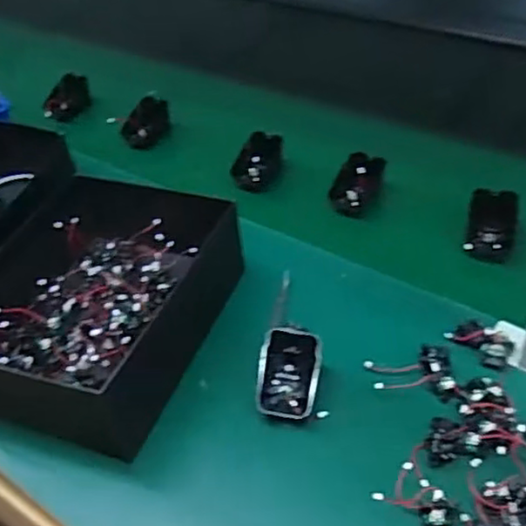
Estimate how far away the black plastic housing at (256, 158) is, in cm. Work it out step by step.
Opposite edges: (256, 131), (256, 193)
Real span ≈ 7.2 cm
Apparent span = 193 − 131 = 62 px
Focal length ≈ 650 px
Distance from the camera = focal length × real span / apparent span = 650 × 7.2 / 62 = 75.5 cm
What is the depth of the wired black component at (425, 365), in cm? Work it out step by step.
Opposite edges: (364, 369), (448, 350)
Real span ≈ 7.1 cm
Apparent span = √((448 − 364)² + (369 − 350)²) = 86 px
Distance from the camera = focal length × real span / apparent span = 650 × 7.1 / 86 = 53.7 cm
